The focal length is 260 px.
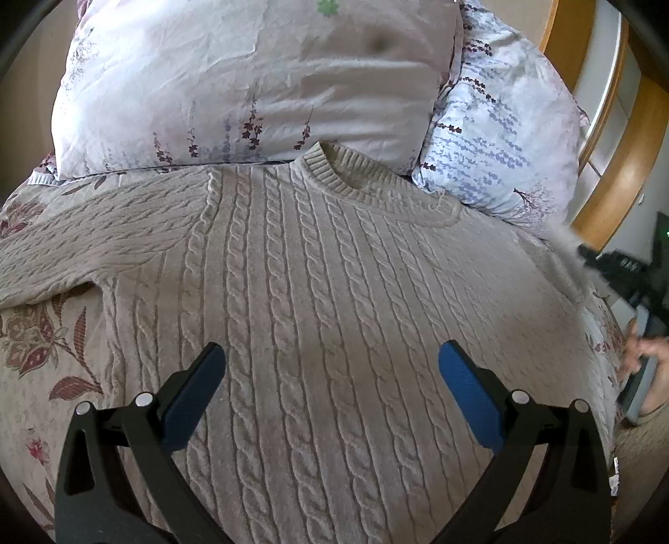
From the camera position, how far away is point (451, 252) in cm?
24.2

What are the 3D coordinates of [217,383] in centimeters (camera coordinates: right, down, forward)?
(-4.9, 4.7, 9.3)

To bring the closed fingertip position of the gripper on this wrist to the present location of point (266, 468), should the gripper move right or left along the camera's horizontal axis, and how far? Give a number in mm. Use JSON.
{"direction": "left", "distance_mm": 30}

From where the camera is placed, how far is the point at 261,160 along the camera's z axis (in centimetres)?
25.7

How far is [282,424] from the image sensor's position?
0.107 m

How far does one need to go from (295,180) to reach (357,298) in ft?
0.492

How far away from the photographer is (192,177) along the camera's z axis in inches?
8.27

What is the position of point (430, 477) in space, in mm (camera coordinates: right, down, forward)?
(54, 112, 99)

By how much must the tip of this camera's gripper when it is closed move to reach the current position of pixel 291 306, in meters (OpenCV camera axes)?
(-0.025, -0.014, 0.025)

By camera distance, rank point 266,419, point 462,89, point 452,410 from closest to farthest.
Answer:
point 266,419 → point 452,410 → point 462,89

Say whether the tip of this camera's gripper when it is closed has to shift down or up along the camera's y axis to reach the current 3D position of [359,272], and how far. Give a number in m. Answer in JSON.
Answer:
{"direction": "up", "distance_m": 0.035}

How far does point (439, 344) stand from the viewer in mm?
163

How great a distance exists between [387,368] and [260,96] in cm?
24.7

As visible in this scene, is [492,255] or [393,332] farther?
[492,255]

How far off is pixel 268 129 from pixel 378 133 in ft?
0.403

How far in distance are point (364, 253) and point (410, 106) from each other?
0.680ft

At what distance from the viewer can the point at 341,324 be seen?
15.6cm

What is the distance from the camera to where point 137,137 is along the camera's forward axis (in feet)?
0.574

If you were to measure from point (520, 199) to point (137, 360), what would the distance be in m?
0.481

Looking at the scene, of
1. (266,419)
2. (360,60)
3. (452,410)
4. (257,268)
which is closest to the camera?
(266,419)

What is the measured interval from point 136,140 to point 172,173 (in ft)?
0.196

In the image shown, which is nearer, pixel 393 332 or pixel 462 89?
pixel 393 332

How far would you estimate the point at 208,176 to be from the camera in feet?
0.698

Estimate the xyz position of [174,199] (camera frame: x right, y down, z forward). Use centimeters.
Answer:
(-14.2, -6.6, 19.1)

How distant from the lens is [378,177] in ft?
0.971

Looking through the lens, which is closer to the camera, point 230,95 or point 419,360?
point 419,360

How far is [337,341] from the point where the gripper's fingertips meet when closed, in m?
0.017
